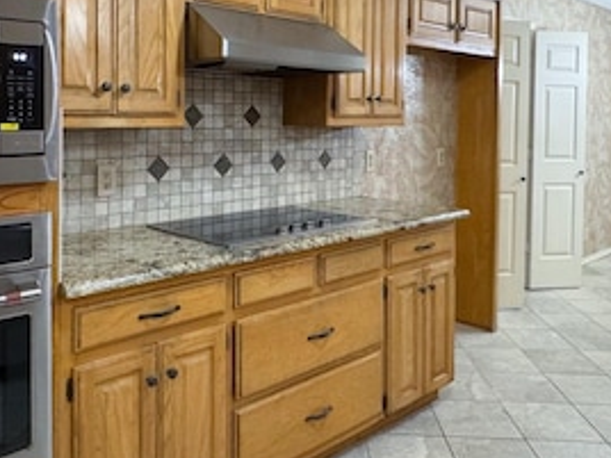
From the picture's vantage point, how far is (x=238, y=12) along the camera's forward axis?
2.23 m

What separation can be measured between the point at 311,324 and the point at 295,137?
1106 mm

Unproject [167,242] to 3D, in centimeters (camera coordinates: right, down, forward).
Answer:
(-51, 3, 219)

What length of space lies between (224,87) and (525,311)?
3.14m

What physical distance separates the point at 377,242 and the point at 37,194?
151 centimetres

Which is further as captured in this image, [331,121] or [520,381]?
[520,381]

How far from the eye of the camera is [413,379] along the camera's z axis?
9.83 ft

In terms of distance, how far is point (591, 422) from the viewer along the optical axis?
10.2 ft

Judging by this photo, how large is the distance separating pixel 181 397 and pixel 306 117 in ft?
4.69

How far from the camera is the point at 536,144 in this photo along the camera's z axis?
4.88 meters

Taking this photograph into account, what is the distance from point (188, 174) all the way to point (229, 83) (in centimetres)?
48

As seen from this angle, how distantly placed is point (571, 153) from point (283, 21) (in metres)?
3.53

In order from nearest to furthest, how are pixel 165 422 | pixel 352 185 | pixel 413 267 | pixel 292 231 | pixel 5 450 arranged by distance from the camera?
pixel 5 450, pixel 165 422, pixel 292 231, pixel 413 267, pixel 352 185

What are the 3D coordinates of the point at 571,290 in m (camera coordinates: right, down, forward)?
(2.22, 0.45, 5.31)

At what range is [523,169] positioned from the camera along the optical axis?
4.85m

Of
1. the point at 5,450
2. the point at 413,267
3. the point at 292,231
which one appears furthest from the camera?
the point at 413,267

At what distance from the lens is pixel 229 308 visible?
2103 mm

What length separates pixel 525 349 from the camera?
13.2ft

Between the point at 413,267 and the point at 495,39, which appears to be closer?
the point at 413,267

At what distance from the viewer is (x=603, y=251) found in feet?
21.4

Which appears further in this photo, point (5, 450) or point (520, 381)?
point (520, 381)

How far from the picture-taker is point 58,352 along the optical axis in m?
1.69

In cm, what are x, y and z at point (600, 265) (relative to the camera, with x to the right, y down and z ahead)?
(289, 29, 620)
